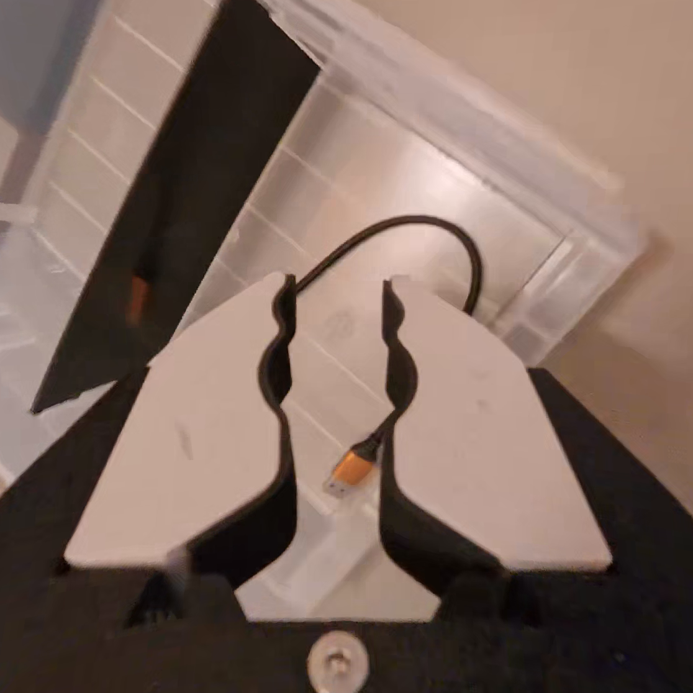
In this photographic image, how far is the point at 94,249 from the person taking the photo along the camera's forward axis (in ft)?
0.980

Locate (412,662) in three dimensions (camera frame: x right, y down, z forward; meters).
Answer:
(0.007, 0.031, 0.051)

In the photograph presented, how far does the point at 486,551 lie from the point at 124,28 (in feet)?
1.018

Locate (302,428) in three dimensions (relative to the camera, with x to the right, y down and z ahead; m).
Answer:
(-0.023, 0.042, 0.265)

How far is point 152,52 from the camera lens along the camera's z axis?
0.843ft

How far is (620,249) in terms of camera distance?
0.150 metres

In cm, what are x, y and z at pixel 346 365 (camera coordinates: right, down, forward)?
(0.0, 0.8, 24.8)

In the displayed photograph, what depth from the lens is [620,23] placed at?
17.9cm

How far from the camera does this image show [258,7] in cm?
16.6

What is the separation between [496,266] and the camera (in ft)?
0.697

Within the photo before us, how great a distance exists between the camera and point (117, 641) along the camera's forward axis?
0.172ft

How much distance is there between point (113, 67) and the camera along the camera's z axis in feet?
0.877

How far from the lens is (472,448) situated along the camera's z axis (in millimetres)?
78

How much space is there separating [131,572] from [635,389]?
20.0cm
